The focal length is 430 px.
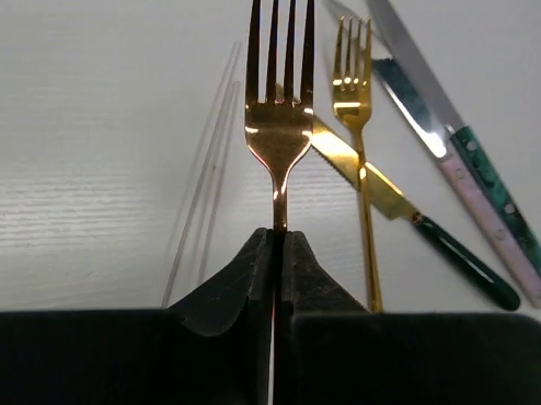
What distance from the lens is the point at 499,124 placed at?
10.48 inches

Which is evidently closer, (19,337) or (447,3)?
(19,337)

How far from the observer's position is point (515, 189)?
0.27 m

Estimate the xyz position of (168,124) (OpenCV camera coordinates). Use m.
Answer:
(-0.054, -0.041, 0.229)

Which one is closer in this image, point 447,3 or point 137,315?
point 137,315

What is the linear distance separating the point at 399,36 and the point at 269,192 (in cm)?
12.5

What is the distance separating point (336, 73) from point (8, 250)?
19.3 centimetres

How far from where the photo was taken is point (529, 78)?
0.898 ft

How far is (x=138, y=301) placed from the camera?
0.22 m

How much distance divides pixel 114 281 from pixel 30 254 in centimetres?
4.1

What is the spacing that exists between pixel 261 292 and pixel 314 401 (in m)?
0.06

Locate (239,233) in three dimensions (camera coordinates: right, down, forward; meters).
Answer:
(-0.016, 0.017, 0.232)

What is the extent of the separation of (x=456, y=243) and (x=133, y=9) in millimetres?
224

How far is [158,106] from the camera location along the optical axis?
0.23 metres

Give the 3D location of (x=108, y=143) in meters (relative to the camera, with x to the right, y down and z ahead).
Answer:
(-0.082, -0.030, 0.223)

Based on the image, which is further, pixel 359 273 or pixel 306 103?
pixel 359 273

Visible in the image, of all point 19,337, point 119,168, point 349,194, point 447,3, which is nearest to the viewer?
point 19,337

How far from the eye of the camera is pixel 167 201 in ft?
0.74

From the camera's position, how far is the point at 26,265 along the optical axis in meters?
0.21

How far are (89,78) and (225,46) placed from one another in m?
0.07

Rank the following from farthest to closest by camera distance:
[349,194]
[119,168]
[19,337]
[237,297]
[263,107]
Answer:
[349,194] > [119,168] > [263,107] > [237,297] > [19,337]

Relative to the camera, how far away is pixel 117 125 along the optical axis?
22.4 centimetres

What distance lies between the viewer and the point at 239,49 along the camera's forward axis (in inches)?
9.41
